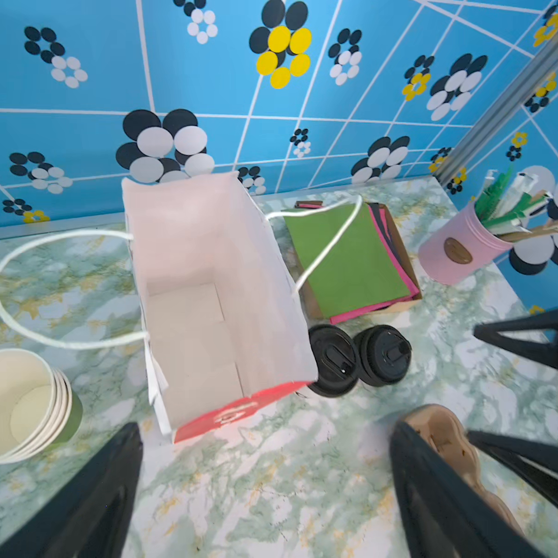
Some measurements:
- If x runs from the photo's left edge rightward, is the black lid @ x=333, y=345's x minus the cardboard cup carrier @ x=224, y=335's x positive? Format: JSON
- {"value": "yes"}
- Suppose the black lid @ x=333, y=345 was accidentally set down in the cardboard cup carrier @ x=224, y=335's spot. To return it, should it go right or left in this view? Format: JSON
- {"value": "right"}
